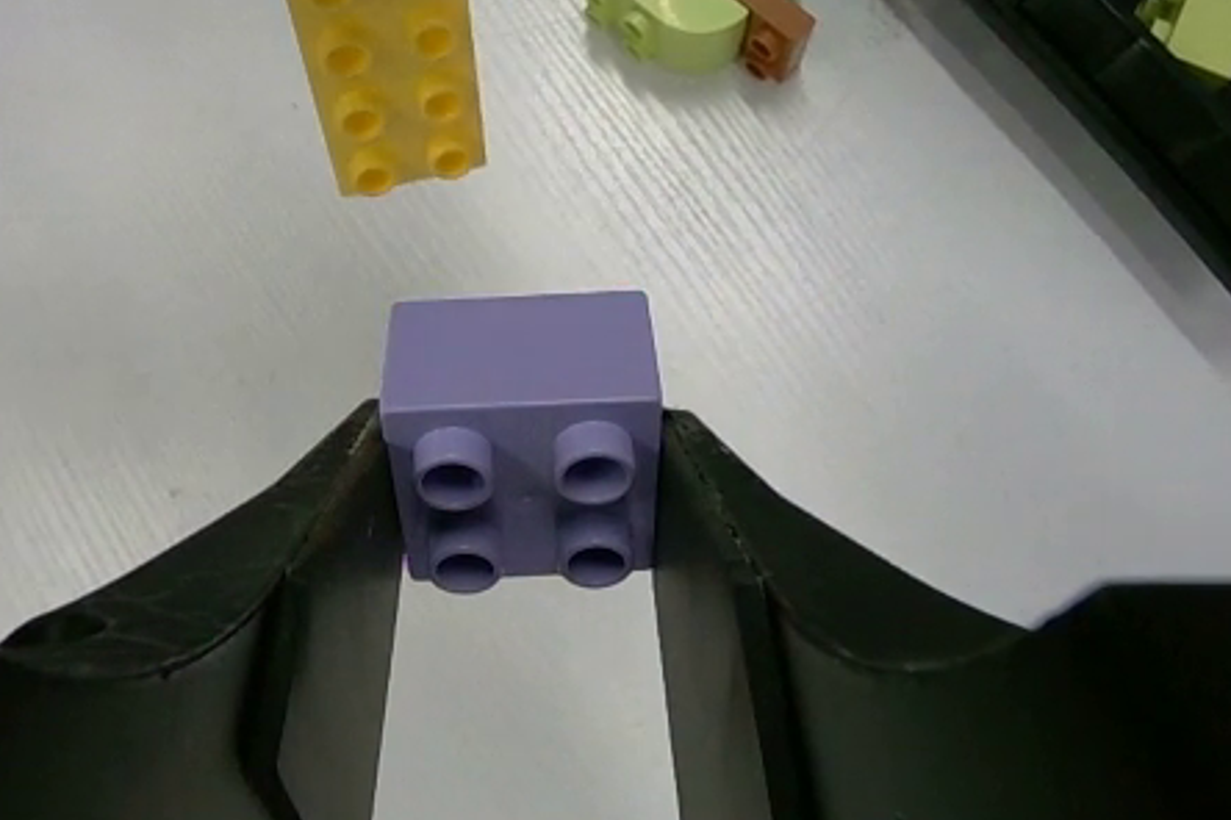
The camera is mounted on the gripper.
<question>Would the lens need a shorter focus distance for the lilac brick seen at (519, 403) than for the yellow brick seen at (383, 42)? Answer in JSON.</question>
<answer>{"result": "yes"}</answer>
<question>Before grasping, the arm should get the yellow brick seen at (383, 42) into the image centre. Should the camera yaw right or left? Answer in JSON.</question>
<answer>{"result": "left"}</answer>
